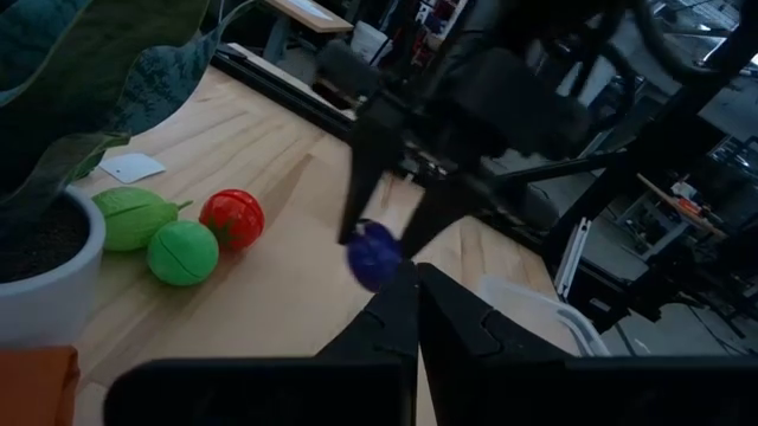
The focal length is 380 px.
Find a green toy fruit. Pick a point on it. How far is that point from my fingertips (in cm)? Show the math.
Where the fingertips would meet: at (417, 283), depth ≈ 11.0 cm
Green toy fruit: at (137, 212), depth ≈ 28.1 cm
Forward = object depth − fingertip depth = 28.1 − 11.0 = 17.1 cm
Right of the fingertips ≈ -19.0 cm
Down from the fingertips ≈ -2.2 cm
Total distance = √(forward² + right² + down²) = √(17.1² + (-19.0)² + (-2.2)²) = 25.7 cm
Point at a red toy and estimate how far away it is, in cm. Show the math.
Pixel: (232, 213)
Edges: (215, 194), (253, 242)
Size in the image = √((253 − 215)² + (242 − 194)²) = 61 px
Actual size ≈ 5.2 cm
Distance = focal length × actual size / size in the image = 380 × 5.2 / 61 = 32.4 cm
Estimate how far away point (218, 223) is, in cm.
32.3
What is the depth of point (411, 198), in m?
0.659
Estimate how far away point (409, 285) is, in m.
0.088
